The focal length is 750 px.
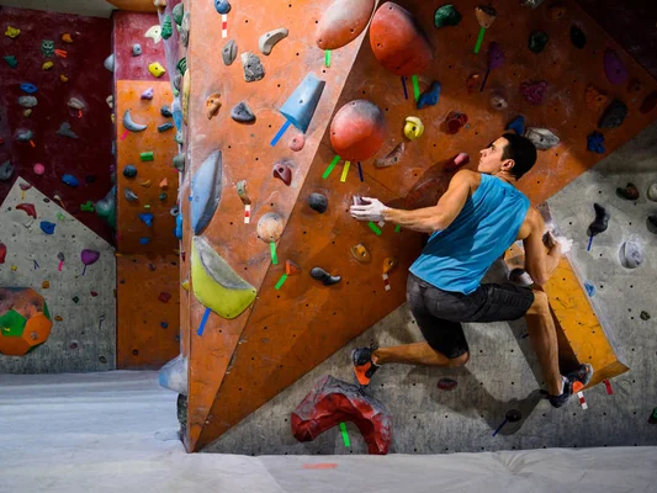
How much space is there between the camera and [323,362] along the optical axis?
3.04m

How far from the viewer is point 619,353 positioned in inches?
127

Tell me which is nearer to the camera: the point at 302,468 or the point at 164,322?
the point at 302,468

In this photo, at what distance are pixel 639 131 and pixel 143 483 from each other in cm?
244

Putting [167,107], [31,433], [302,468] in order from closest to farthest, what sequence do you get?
[302,468] → [31,433] → [167,107]

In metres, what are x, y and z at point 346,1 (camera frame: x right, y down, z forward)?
(0.07, -0.92, 2.81)

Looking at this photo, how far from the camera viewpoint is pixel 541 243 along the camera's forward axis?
10.0ft

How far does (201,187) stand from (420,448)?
139cm

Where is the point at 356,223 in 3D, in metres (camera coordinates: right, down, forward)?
(0.11, -0.09, 2.97)

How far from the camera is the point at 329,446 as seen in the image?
3037 mm

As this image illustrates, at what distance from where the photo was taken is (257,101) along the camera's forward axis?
116 inches

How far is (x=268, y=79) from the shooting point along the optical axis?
294 centimetres

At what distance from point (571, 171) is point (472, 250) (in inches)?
24.4

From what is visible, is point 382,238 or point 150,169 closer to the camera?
point 382,238

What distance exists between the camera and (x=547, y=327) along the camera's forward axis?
3.07 meters

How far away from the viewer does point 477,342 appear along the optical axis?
3126 millimetres

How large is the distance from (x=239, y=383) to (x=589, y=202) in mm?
1650

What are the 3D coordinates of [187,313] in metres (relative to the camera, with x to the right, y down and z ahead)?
(-0.60, 0.29, 3.18)

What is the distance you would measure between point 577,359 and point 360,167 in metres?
1.24

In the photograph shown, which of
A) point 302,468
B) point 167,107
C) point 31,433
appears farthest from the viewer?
point 167,107

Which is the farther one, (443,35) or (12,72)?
(12,72)

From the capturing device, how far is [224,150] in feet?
9.77

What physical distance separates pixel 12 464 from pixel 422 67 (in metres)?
2.19
